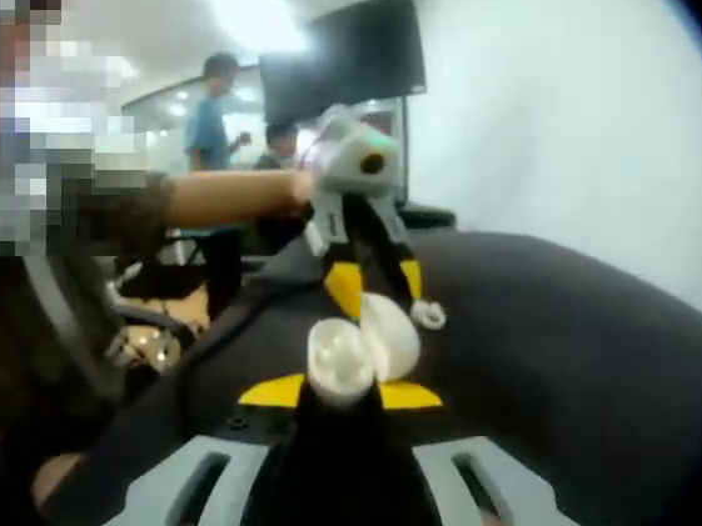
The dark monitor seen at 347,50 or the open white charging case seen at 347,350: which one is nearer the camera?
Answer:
the open white charging case
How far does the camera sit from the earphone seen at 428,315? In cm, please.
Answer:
21.6cm
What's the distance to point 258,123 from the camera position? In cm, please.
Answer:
249.7cm
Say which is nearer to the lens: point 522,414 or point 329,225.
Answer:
point 522,414
